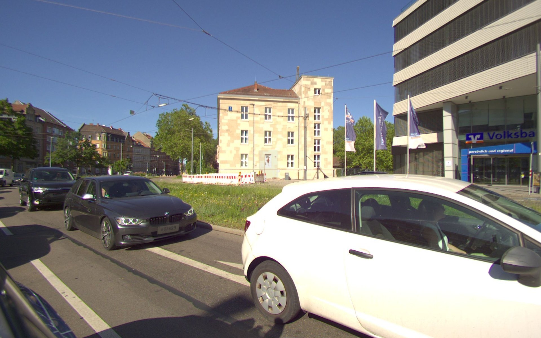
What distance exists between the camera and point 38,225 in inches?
315

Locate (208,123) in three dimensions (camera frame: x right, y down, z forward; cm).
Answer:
(-1436, -1064, 6952)

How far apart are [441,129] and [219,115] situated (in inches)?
1313

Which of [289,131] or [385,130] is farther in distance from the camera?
[289,131]

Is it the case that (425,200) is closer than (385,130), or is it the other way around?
(425,200)

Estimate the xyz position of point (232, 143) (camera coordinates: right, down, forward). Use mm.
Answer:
(-4974, -3499, 41839)

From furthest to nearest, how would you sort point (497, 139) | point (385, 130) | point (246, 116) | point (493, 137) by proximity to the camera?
point (246, 116) → point (497, 139) → point (493, 137) → point (385, 130)

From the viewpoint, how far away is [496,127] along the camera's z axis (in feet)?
89.5

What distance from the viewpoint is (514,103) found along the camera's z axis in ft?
87.2

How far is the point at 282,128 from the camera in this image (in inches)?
1704

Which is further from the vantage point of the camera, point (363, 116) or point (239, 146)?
point (363, 116)

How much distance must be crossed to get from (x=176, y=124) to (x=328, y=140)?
42.1m

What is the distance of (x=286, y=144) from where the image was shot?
43230 mm

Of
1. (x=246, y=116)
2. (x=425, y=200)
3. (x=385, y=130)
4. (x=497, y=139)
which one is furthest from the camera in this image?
(x=246, y=116)

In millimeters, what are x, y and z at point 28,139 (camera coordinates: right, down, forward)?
(-40060, -4764, 47282)

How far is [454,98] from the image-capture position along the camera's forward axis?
89.0 feet

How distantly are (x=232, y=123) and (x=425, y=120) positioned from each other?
82.5 ft

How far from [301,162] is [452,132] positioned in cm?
1943

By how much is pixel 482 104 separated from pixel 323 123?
19.5m

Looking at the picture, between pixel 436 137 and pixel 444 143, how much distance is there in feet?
3.32

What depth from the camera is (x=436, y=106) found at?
30452mm

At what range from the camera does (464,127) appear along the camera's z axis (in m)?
31.9

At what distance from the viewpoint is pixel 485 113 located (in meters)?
28.1
